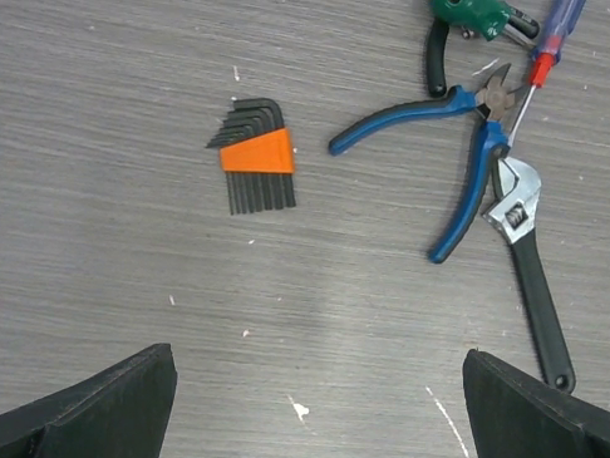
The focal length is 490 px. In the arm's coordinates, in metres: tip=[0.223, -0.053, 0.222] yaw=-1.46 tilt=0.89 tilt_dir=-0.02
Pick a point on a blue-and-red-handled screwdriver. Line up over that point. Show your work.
Blue-and-red-handled screwdriver: at (557, 35)
Where the gripper would land: (276, 324)
Gap right in the image ≈ 0.204 m
Gap up in the image ≈ 0.215 m
Image right, in the arm's axes = (cos(yaw), sin(yaw)) = (cos(-1.46), sin(-1.46)) = (0.111, -0.994)
Image up, in the arm's axes = (-sin(yaw), cos(yaw)) = (0.994, 0.111)
Move = gap right × image right + gap up × image up = 0.204 × (0.111, -0.994) + 0.215 × (0.994, 0.111) = (0.236, -0.179) m
Goal = tip + move = (0.223, -0.053) + (0.236, -0.179) = (0.459, -0.232) m
Distance to move = √(0.236² + (-0.179)²) = 0.296 m
Lined up to begin with (within 0.02 m)? 0.296 ≥ 0.02, so no
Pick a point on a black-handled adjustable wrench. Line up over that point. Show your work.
Black-handled adjustable wrench: at (526, 247)
Where the gripper would land: (276, 324)
Gap right in the image ≈ 0.188 m
Gap up in the image ≈ 0.059 m
Image right, in the arm's axes = (cos(yaw), sin(yaw)) = (cos(-1.46), sin(-1.46)) = (0.111, -0.994)
Image up, in the arm's axes = (-sin(yaw), cos(yaw)) = (0.994, 0.111)
Move = gap right × image right + gap up × image up = 0.188 × (0.111, -0.994) + 0.059 × (0.994, 0.111) = (0.080, -0.180) m
Goal = tip + move = (0.223, -0.053) + (0.080, -0.180) = (0.303, -0.233) m
Distance to move = √(0.080² + (-0.180)²) = 0.197 m
Lined up to begin with (within 0.02 m)? 0.197 ≥ 0.02, so no
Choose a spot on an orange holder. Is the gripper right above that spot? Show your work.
Orange holder: at (256, 157)
Where the gripper would land: (276, 324)
Gap right in the image ≈ -0.016 m
Gap up in the image ≈ 0.118 m
Image right, in the arm's axes = (cos(yaw), sin(yaw)) = (cos(-1.46), sin(-1.46)) = (0.111, -0.994)
Image up, in the arm's axes = (-sin(yaw), cos(yaw)) = (0.994, 0.111)
Move = gap right × image right + gap up × image up = -0.016 × (0.111, -0.994) + 0.118 × (0.994, 0.111) = (0.116, 0.029) m
Goal = tip + move = (0.223, -0.053) + (0.116, 0.029) = (0.339, -0.024) m
Distance to move = √(0.116² + 0.029²) = 0.120 m
Lined up (within 0.02 m)? 0.120 ≥ 0.02, so no
